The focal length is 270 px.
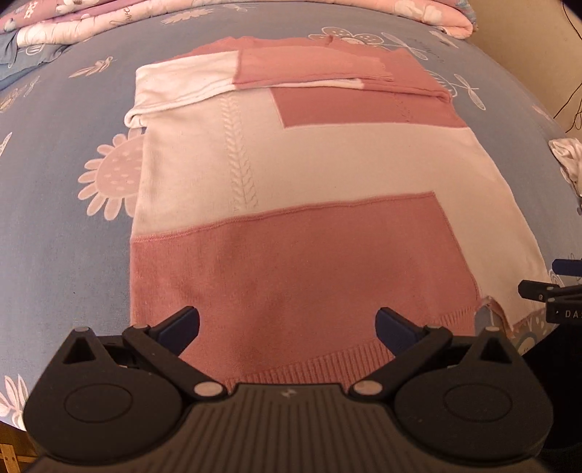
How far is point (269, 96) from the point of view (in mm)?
292

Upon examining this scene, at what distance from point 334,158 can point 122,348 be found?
24.1cm

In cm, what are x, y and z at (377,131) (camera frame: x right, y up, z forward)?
(10.2, 13.2, 28.2)

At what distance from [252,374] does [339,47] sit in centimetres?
49.5

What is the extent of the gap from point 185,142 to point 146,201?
78 mm

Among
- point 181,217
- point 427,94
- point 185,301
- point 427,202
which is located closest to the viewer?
point 185,301

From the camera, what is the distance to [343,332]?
18.7 cm

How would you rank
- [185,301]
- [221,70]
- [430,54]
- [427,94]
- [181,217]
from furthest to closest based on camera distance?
[430,54]
[427,94]
[221,70]
[181,217]
[185,301]

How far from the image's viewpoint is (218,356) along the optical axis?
174mm

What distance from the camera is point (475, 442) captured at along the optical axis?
0.111 ft

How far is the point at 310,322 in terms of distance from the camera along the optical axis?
18.9 cm

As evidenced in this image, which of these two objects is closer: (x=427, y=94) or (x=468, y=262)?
(x=468, y=262)

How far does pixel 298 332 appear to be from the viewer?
0.186 meters

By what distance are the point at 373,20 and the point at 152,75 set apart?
0.624 metres

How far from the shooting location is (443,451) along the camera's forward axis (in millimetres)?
35

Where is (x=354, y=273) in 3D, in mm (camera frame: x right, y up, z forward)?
(52, -22, 208)

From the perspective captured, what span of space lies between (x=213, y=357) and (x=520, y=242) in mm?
349

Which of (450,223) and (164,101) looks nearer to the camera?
(450,223)

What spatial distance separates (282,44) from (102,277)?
0.423 m

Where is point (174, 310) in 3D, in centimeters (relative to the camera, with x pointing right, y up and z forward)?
(-8.5, -4.8, 18.6)

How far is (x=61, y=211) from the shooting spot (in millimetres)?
219

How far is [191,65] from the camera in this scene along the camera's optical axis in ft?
1.007

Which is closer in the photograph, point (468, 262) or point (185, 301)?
point (185, 301)
